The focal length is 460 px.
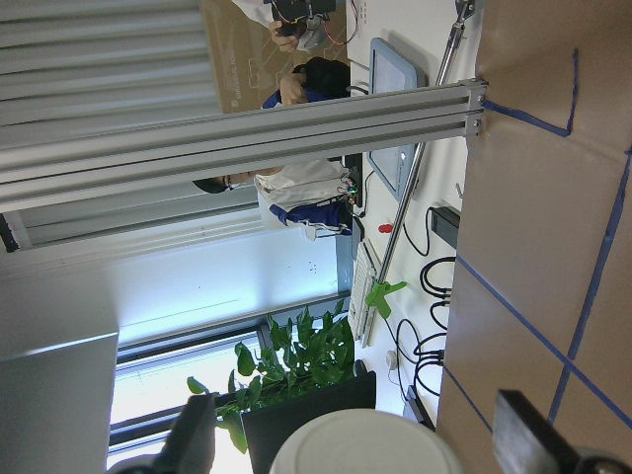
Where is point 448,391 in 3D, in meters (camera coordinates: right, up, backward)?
(0.238, -0.282, -0.838)

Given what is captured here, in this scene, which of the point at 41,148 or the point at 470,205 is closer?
the point at 41,148

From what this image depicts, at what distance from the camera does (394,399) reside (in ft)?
4.485

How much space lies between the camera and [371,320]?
144.0 centimetres

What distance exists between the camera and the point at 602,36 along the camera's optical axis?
1.298ft

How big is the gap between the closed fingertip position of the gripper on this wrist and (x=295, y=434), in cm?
2.2

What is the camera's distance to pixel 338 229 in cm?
171.3

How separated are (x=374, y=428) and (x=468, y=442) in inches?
29.69

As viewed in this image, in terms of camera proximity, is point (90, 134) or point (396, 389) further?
point (396, 389)

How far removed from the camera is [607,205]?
0.427 metres

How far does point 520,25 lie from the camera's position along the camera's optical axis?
0.484 meters

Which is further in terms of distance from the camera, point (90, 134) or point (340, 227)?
point (340, 227)

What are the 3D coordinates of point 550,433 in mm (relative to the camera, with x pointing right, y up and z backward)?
(59, -50, -116)

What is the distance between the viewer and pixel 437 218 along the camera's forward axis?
33.28 inches

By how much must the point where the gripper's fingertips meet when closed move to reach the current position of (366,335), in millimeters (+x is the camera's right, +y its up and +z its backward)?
(148, -264, -1345)

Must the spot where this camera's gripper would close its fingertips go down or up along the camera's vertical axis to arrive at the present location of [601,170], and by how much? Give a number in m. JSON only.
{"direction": "up", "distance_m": 0.120}

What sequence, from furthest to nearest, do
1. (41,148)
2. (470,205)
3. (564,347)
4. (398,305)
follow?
(398,305) → (470,205) → (564,347) → (41,148)

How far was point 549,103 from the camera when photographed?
1.539 feet

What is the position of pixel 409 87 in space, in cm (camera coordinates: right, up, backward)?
(16.6, 27.2, -83.4)

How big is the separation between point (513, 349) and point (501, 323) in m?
0.037

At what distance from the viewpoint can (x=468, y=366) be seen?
0.745 metres

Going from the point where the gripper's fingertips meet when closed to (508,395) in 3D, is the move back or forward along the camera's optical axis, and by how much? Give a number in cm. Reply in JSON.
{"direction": "back", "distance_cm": 2.3}

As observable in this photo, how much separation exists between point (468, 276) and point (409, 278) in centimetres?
40.4

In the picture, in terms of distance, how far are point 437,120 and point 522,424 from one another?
18.93 inches

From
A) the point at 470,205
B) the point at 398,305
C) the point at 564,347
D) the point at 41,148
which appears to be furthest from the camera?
the point at 398,305

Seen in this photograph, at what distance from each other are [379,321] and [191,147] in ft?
3.334

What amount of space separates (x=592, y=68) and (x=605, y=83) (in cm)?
2.0
